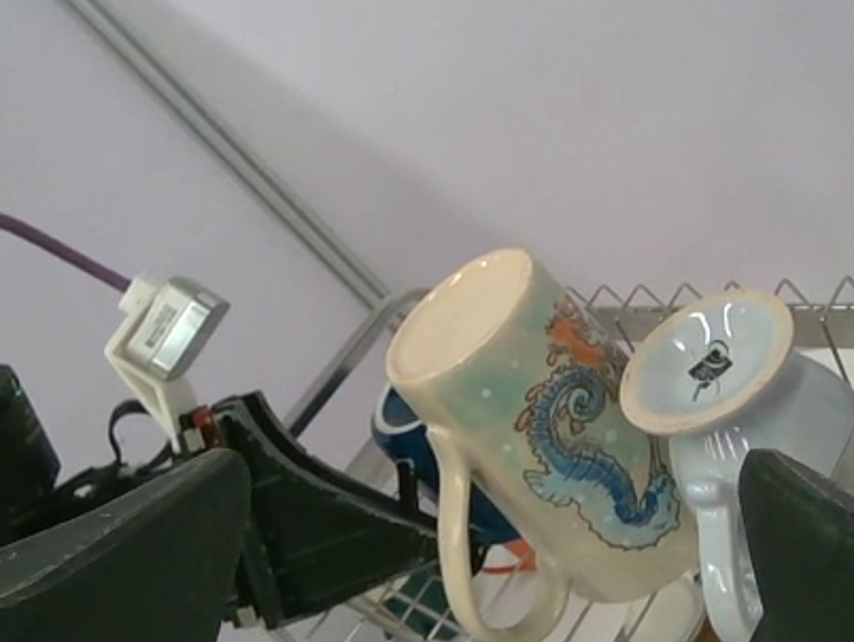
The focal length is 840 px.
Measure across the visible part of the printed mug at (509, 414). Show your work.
Actual span: about 14.9 cm
Endpoints: (450, 277), (587, 597)
Span in the image = sqrt((587 - 450)^2 + (597 - 277)^2) = 348 px
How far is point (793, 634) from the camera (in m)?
0.123
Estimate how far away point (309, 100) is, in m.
0.901
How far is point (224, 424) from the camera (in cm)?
35.3
